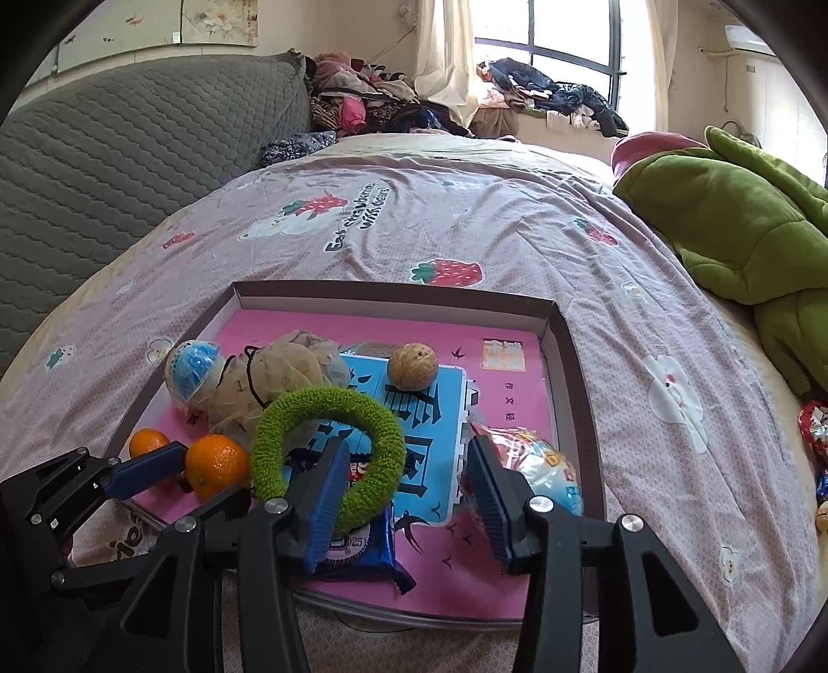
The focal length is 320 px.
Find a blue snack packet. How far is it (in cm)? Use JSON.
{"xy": [363, 555], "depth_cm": 11.5}
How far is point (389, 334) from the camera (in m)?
0.250
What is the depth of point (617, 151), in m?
0.506
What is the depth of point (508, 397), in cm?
20.3
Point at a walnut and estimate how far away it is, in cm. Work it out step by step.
Location: (412, 365)
Edges: (387, 367), (438, 367)
Span in the image = 438 - 387 = 51 px
True span ≈ 3.2 cm
Distance from the camera = focal length · true span / span in the image = 320 · 3.2 / 51 = 20.1 cm
